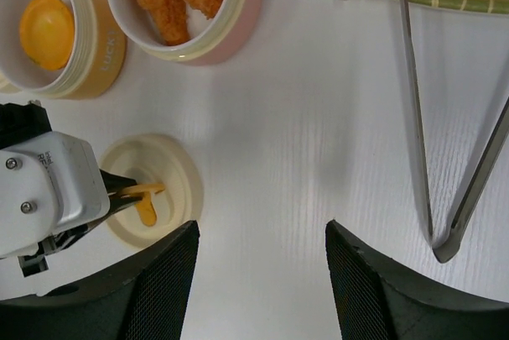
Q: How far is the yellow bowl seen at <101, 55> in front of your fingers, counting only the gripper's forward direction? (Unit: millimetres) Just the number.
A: 189
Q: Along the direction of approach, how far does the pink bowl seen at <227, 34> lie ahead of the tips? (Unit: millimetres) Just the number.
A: 157
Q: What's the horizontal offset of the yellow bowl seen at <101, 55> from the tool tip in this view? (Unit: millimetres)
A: left 143
